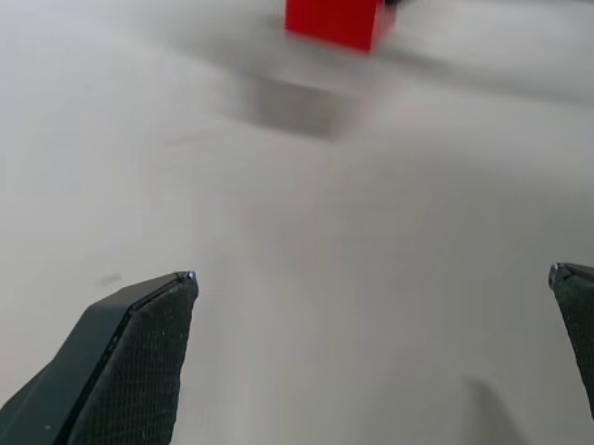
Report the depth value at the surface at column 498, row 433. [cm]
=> Close to 11.0 cm.
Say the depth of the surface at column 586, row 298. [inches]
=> About 3.4 in.
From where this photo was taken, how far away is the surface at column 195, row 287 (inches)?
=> It's 4.1 in away.
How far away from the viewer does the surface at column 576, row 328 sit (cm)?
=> 9.0 cm.
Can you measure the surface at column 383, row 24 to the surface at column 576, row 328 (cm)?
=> Around 13.5 cm, point to point.
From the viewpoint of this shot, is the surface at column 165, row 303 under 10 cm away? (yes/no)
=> Yes
